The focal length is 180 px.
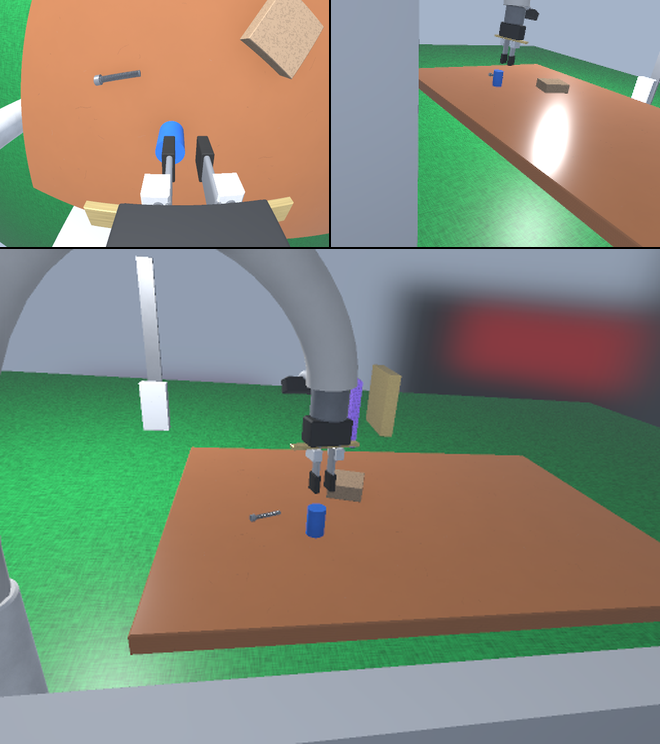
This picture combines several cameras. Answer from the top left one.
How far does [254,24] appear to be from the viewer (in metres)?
0.153

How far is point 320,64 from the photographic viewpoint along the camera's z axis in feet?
0.571

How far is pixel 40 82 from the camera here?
21.2 cm

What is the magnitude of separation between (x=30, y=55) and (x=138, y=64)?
160mm

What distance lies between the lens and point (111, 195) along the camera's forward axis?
28.0 centimetres

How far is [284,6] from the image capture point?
0.432 feet

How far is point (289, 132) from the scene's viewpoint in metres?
0.215

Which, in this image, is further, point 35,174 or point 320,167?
point 35,174

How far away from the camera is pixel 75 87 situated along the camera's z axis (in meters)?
0.212

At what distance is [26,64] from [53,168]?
17.3cm

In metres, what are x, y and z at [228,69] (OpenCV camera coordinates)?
(0.072, -0.060, 0.192)

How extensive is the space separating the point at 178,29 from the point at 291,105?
172 mm

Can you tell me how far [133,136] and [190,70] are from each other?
0.354 feet

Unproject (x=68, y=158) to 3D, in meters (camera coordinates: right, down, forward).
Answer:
(-0.151, 0.055, 0.257)

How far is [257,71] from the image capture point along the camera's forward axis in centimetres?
18.9

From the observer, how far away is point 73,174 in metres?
0.269

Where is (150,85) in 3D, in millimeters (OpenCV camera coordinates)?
(-16, -43, 206)

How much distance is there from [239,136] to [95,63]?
0.655 feet

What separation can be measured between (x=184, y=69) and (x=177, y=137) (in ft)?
0.245
